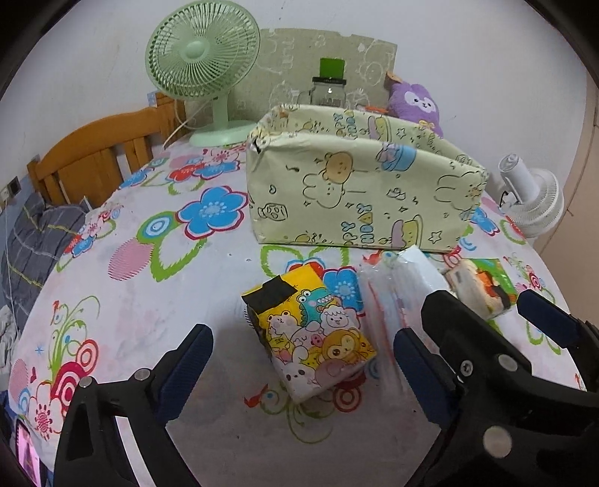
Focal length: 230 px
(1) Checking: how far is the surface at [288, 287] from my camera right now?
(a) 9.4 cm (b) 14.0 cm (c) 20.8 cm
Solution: b
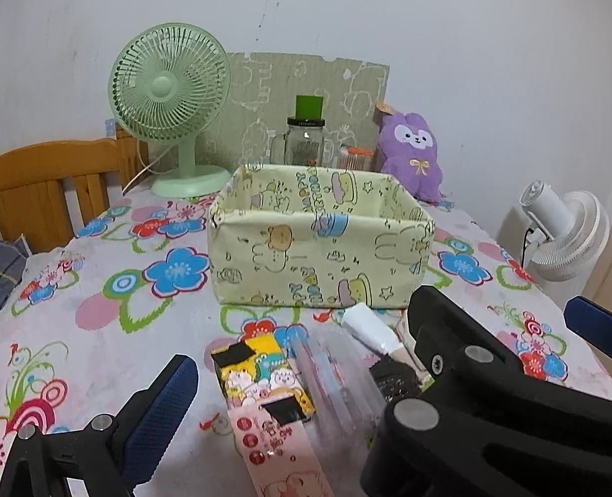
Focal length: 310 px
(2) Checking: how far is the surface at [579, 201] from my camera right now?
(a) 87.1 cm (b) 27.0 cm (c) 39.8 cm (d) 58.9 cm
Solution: d
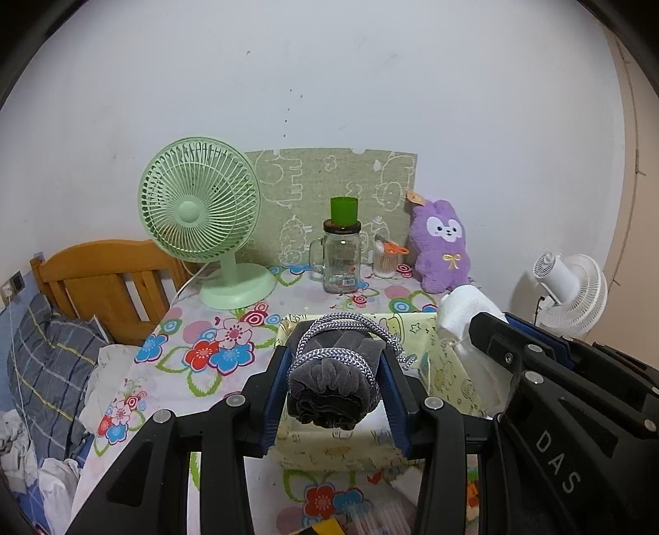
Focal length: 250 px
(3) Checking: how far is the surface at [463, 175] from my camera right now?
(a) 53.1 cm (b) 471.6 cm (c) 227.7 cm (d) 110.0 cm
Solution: a
